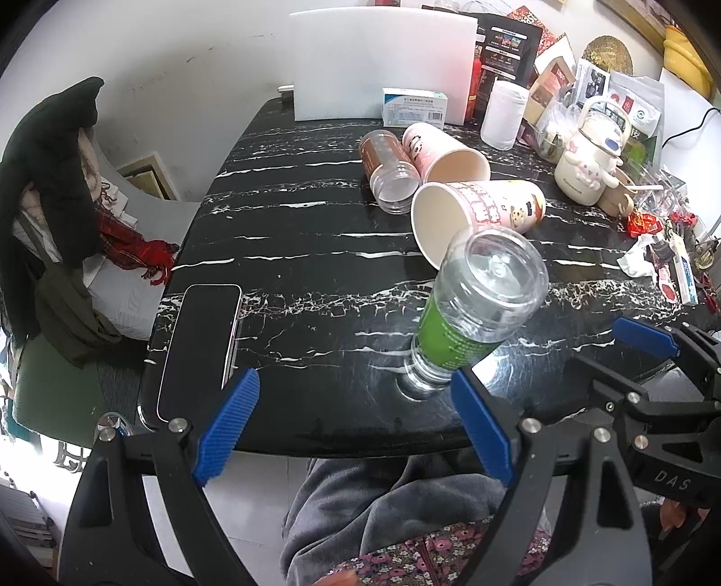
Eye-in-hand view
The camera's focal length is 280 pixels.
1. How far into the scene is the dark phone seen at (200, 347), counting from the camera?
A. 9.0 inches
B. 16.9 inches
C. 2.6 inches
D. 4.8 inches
A. 9.0 inches
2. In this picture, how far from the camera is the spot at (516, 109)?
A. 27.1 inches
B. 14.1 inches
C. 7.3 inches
B. 14.1 inches
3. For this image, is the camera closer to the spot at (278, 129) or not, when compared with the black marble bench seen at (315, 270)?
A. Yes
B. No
B. No
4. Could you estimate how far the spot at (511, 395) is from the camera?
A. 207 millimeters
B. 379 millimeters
A. 207 millimeters
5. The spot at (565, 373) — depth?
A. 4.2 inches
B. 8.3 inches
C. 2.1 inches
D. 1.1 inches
B. 8.3 inches
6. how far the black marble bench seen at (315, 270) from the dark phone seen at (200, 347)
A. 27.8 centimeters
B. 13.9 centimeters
B. 13.9 centimeters
